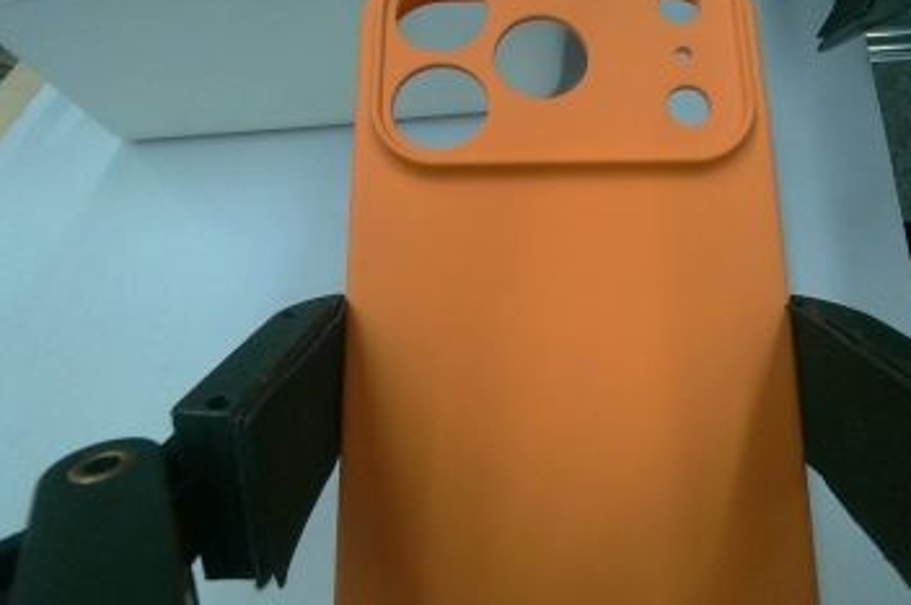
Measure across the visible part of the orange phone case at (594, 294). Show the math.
Real size ≈ 6.7 cm
Edges: (350, 294), (785, 294)
Size in pixels = 785 - 350 = 435 px
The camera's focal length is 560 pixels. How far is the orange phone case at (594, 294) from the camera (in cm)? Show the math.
Distance from the camera = focal length · real size / size in pixels = 560 · 6.7 / 435 = 8.6 cm
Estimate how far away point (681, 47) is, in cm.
9.2
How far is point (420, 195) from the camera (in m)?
0.088
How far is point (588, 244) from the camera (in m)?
0.087
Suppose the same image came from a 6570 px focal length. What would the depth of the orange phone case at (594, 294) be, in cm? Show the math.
Distance from the camera = focal length · real size / size in pixels = 6570 · 6.7 / 435 = 101.2 cm
